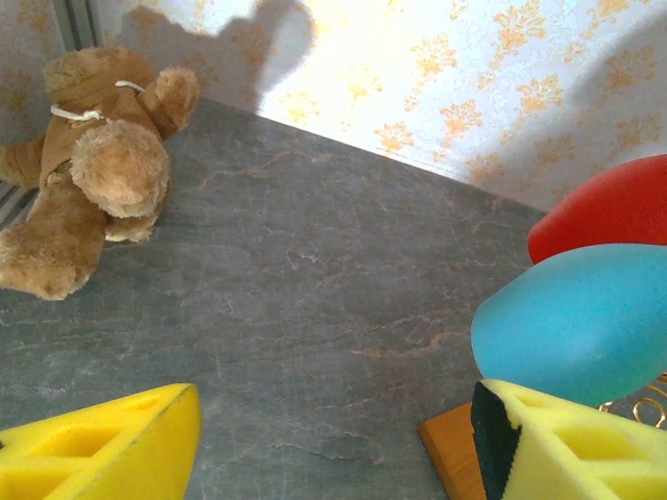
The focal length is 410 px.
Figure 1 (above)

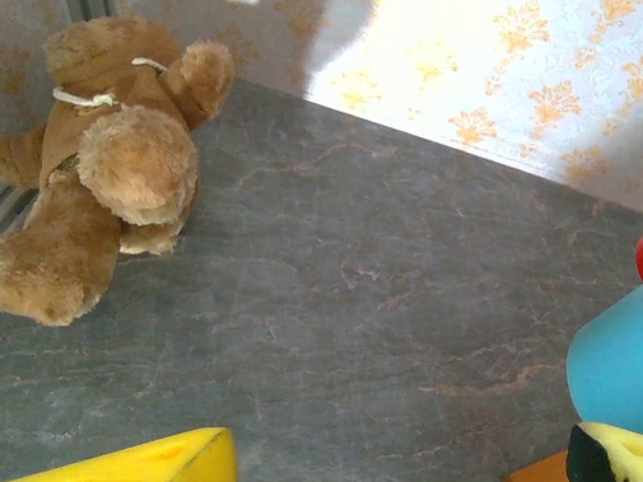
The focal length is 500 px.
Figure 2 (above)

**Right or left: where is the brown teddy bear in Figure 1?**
Left.

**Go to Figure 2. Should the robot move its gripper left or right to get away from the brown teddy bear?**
Right.

